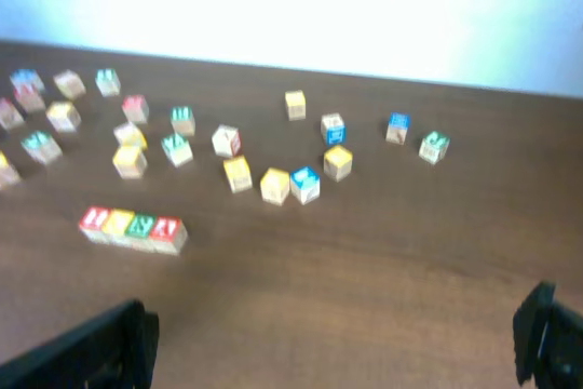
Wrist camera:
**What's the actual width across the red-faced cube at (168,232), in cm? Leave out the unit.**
3.9

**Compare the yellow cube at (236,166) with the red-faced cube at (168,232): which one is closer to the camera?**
red-faced cube

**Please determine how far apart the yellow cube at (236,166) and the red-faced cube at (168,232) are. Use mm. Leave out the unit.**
127

